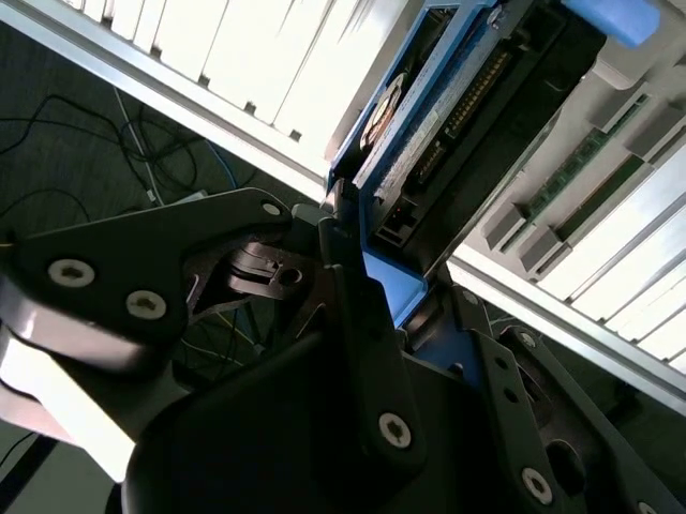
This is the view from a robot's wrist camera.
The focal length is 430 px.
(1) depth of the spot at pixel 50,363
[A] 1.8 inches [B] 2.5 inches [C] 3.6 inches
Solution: [B] 2.5 inches
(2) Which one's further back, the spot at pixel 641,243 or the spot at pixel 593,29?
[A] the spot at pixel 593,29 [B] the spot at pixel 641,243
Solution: [B] the spot at pixel 641,243
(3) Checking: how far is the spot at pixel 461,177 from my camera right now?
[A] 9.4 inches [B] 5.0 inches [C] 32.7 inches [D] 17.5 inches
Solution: [B] 5.0 inches
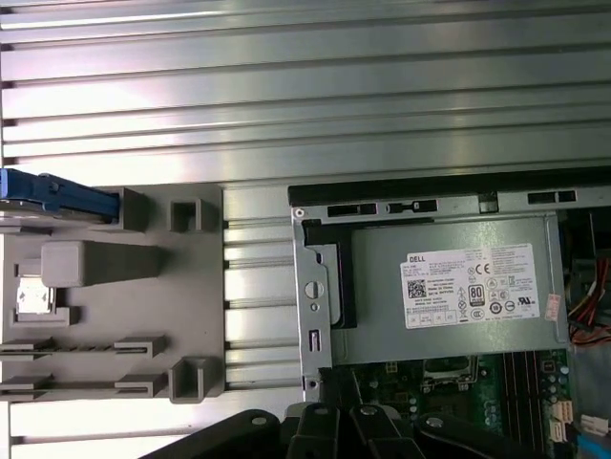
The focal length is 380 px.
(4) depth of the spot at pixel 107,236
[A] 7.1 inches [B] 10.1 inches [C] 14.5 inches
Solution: [C] 14.5 inches
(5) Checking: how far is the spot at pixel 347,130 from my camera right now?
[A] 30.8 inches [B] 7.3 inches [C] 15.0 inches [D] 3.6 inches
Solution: [C] 15.0 inches
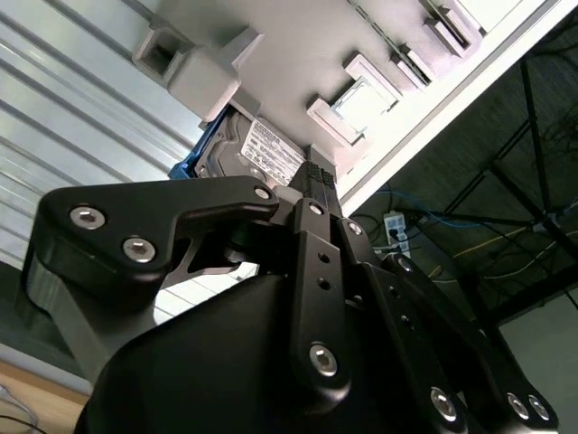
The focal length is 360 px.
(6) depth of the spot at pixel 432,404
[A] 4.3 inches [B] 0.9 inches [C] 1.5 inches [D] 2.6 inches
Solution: [D] 2.6 inches
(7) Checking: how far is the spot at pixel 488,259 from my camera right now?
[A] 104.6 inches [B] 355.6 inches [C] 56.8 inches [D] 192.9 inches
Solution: [C] 56.8 inches
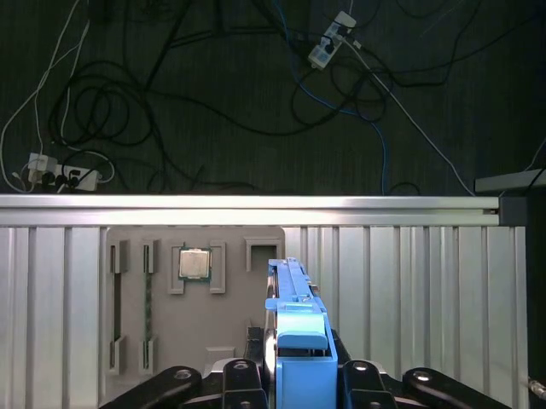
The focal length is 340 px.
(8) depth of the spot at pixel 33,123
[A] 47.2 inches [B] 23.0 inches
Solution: [A] 47.2 inches
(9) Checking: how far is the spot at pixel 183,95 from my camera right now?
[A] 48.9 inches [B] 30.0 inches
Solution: [A] 48.9 inches
